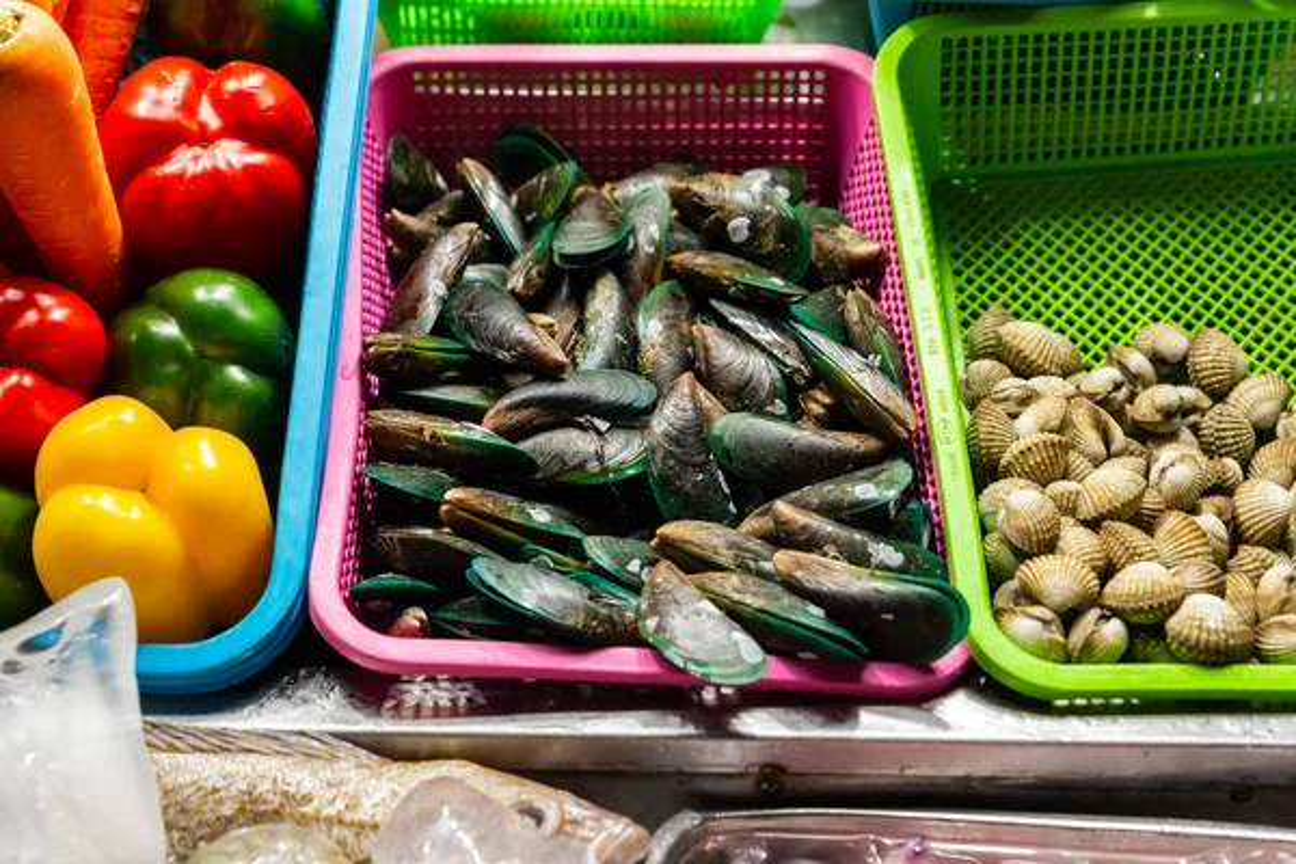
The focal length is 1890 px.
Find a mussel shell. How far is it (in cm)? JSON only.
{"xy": [880, 605], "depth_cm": 69.4}
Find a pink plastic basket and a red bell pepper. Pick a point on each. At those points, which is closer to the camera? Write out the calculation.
Pink plastic basket: at (603, 143), depth ≈ 91.8 cm
Red bell pepper: at (210, 167), depth ≈ 78.2 cm
Compare the depths: 78.2 < 91.8
Closer: red bell pepper
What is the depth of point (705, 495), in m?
0.74
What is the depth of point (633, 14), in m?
0.92
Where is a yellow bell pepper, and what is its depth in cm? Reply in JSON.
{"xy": [152, 517], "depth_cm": 70.9}
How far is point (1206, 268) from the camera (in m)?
0.89
